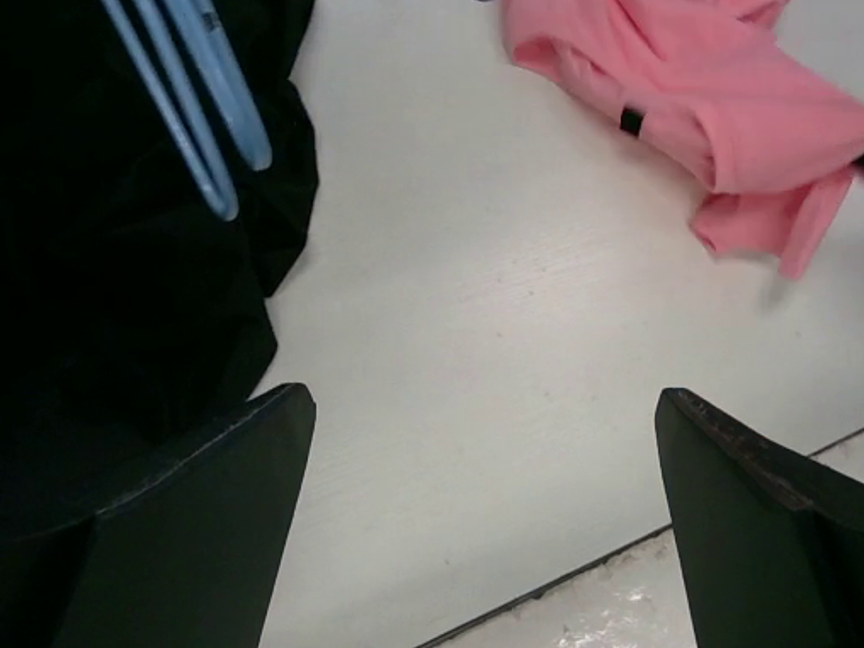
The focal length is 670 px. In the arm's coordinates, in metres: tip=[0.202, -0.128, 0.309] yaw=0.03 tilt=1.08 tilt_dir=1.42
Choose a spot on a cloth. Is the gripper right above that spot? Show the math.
Cloth: pixel (645, 7)
Spot straight below the gripper: (353, 422)
Offset right in the picture ≈ 0.194 m
Offset up in the picture ≈ 0.306 m
Picture right, in the arm's axes = (cos(yaw), sin(yaw)) = (cos(0.03), sin(0.03)) = (1.000, 0.030)
Picture up, in the arm's axes = (-sin(yaw), cos(yaw)) = (-0.030, 1.000)
Move = offset right * picture right + offset up * picture up = 0.194 * (1.000, 0.030) + 0.306 * (-0.030, 1.000) = (0.185, 0.312) m
New position = tip + move = (0.202, -0.128) + (0.185, 0.312) = (0.387, 0.184) m
Distance to move = sqrt(0.185^2 + 0.312^2) = 0.363 m
Lined up (within 0.02 m)? 0.363 >= 0.02, so no
